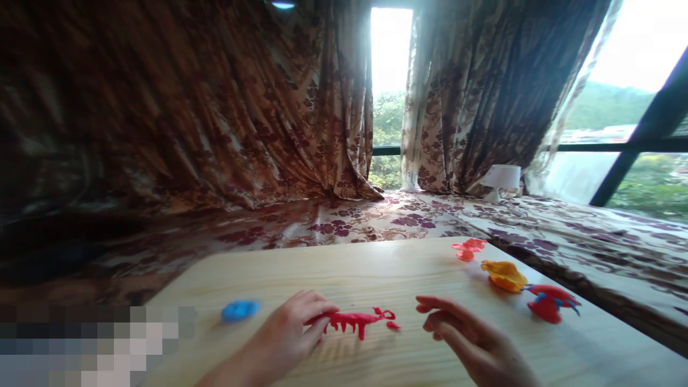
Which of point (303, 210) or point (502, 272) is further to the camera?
point (303, 210)

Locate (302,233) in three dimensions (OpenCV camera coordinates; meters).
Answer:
(-0.225, 0.256, 0.858)

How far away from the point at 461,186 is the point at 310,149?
1380 millimetres

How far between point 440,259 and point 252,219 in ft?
3.404

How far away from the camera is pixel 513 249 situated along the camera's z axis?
2.246 feet

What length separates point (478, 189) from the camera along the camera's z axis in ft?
4.427

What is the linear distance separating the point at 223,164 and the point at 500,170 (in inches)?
74.30

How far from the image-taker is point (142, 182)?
119.0cm

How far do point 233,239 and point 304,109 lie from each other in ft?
3.762

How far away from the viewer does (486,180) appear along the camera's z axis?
1.130m

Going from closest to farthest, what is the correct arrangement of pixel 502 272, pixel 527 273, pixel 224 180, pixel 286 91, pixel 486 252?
pixel 502 272 < pixel 527 273 < pixel 486 252 < pixel 286 91 < pixel 224 180

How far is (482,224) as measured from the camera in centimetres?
87.4

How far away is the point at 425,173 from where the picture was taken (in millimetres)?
1473

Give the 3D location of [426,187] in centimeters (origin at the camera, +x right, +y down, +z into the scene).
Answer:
(69.7, -9.8, 151.8)

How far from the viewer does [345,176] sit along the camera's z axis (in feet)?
4.453

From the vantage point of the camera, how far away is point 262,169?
4.404 ft

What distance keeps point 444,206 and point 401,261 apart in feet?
2.982

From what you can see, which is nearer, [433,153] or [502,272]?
[502,272]

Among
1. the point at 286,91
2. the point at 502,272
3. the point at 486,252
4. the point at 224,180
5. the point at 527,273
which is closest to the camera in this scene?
the point at 502,272

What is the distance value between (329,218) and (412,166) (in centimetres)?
100.0

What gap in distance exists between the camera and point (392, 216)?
1042 millimetres

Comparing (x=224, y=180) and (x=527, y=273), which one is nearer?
(x=527, y=273)

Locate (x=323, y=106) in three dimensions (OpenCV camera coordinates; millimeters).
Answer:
(-174, -845, 1227)
